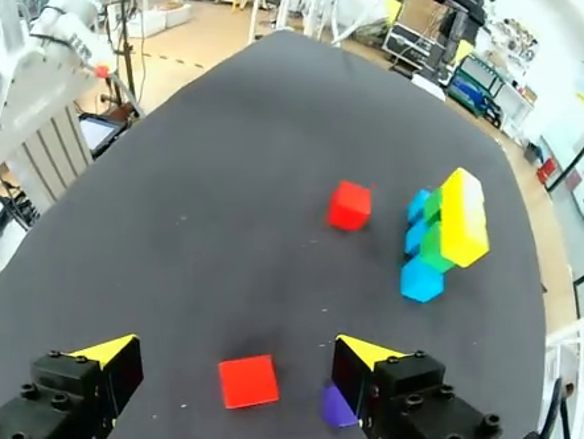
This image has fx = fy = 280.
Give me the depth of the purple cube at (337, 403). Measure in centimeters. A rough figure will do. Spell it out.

Fifteen centimetres

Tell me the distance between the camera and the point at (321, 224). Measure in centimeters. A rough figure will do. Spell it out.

Twenty-six centimetres

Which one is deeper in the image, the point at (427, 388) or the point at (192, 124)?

The point at (192, 124)

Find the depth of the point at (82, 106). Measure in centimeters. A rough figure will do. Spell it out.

One hundred forty-three centimetres

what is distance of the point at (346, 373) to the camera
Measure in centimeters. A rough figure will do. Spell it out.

Nine centimetres

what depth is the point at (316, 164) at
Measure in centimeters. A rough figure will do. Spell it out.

Thirty-one centimetres

